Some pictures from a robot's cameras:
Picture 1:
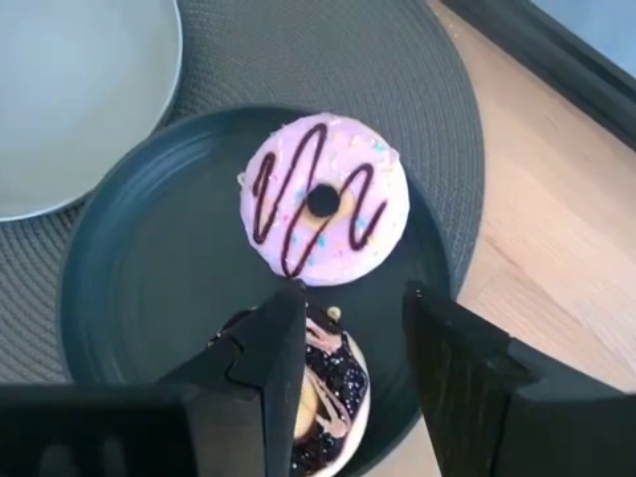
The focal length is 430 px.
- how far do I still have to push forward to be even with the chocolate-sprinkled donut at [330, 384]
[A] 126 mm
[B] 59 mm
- B
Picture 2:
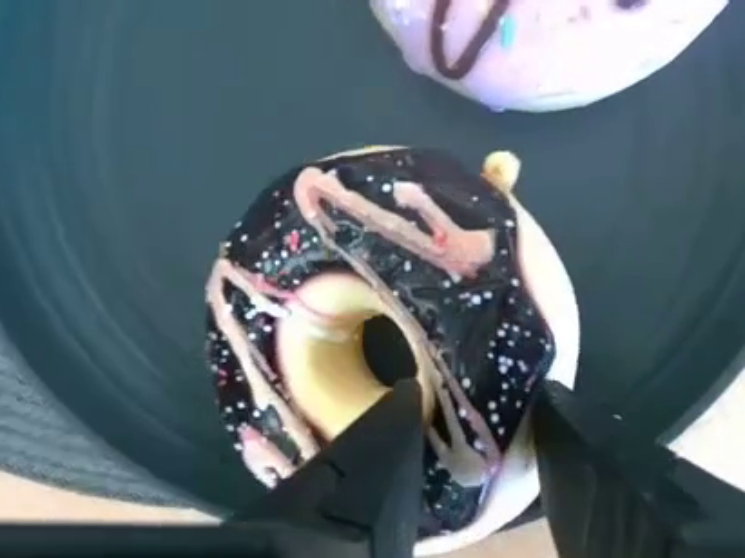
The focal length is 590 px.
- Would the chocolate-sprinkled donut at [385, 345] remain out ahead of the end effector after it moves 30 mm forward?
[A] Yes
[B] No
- B
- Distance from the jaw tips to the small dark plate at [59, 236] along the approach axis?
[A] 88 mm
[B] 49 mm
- B
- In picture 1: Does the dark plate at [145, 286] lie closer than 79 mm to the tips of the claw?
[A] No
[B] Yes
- A
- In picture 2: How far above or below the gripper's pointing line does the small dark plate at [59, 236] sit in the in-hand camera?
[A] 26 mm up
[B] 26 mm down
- A
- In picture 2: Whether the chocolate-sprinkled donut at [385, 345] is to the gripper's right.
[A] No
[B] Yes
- A
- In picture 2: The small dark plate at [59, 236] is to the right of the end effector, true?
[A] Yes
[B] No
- B
